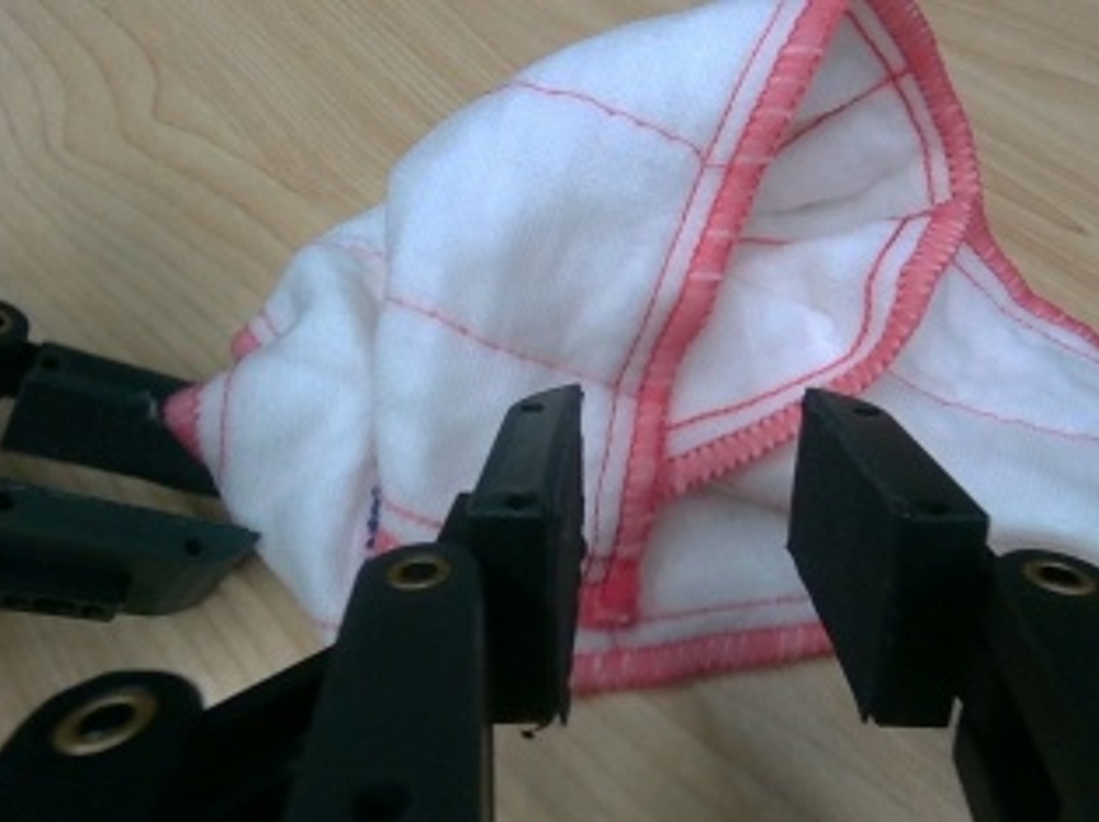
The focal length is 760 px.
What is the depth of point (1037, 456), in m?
0.15
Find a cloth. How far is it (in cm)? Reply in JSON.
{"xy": [680, 232], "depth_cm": 13.8}
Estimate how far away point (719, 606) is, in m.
0.14
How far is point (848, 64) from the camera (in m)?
0.17
